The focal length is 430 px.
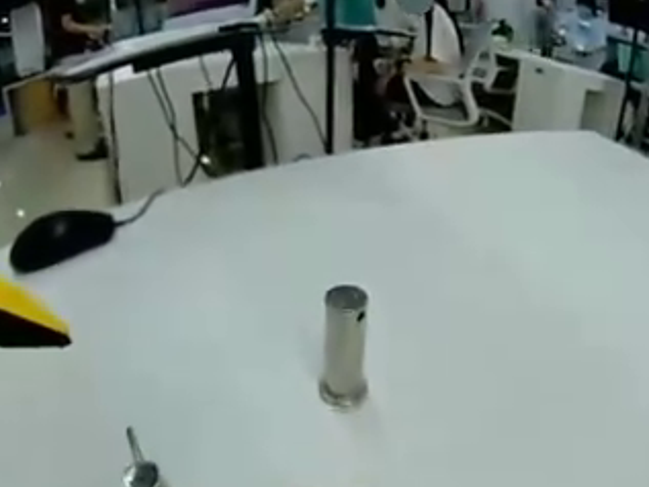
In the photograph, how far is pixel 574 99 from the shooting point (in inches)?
117.09

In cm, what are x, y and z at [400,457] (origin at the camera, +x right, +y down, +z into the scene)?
(3.8, 10.2, 18.9)

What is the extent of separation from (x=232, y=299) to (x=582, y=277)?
289 mm

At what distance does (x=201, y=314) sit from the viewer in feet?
0.930

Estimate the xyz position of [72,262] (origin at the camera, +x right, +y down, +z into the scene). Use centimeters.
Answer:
(-22.9, 1.0, 34.9)

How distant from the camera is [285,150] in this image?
2085 millimetres

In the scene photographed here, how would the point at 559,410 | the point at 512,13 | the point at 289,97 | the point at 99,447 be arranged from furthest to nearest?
the point at 512,13 > the point at 289,97 > the point at 559,410 > the point at 99,447

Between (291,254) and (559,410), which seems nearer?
(559,410)

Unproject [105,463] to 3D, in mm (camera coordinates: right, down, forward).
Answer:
(-112, 108, 178)

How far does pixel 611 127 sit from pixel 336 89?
2.689 meters

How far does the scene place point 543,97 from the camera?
9.876 ft

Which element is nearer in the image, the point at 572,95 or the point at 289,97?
the point at 289,97

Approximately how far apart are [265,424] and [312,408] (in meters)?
0.027

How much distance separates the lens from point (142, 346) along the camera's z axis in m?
0.255

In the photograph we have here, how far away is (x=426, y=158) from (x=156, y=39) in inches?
15.31

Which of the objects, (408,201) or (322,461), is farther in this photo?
(408,201)

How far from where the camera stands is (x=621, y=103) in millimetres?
2998

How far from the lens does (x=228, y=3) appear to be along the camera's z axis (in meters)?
0.536

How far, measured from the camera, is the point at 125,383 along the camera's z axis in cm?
22.7

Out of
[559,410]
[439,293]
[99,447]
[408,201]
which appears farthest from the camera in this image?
[408,201]

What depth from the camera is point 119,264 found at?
34.1cm

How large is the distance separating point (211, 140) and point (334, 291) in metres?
2.339

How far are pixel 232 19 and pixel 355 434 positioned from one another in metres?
0.539
